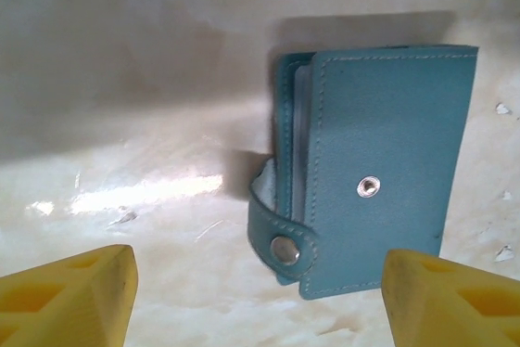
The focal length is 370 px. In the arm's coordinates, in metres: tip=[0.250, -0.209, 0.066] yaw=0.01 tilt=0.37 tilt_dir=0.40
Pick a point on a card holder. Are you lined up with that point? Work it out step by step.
Card holder: at (388, 157)
Spot straight below the gripper: (212, 179)
Offset right in the image: about 0.064 m
Offset up in the image: about 0.009 m
Image right, in the arm's axes = (cos(yaw), sin(yaw)) = (cos(0.01), sin(0.01)) = (1.000, 0.010)
Image up, in the arm's axes = (-sin(yaw), cos(yaw)) = (-0.010, 1.000)
Move = offset right * image right + offset up * image up = 0.064 * (1.000, 0.010) + 0.009 * (-0.010, 1.000) = (0.064, 0.010) m
Target = tip + move = (0.250, -0.209) + (0.064, 0.010) = (0.314, -0.199) m
Length of the move = sqrt(0.064^2 + 0.010^2) = 0.065 m
Lined up (within 0.02 m)? 0.065 >= 0.02, so no
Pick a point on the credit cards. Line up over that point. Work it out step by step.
Credit cards: at (302, 129)
Spot straight below the gripper: (212, 179)
Offset right in the image: about 0.031 m
Offset up in the image: about 0.021 m
Image right, in the arm's axes = (cos(yaw), sin(yaw)) = (cos(0.01), sin(0.01)) = (1.000, 0.010)
Image up, in the arm's axes = (-sin(yaw), cos(yaw)) = (-0.010, 1.000)
Move = offset right * image right + offset up * image up = 0.031 * (1.000, 0.010) + 0.021 * (-0.010, 1.000) = (0.031, 0.021) m
Target = tip + move = (0.250, -0.209) + (0.031, 0.021) = (0.281, -0.188) m
Length of the move = sqrt(0.031^2 + 0.021^2) = 0.037 m
Already lined up (within 0.02 m)? 0.037 >= 0.02, so no
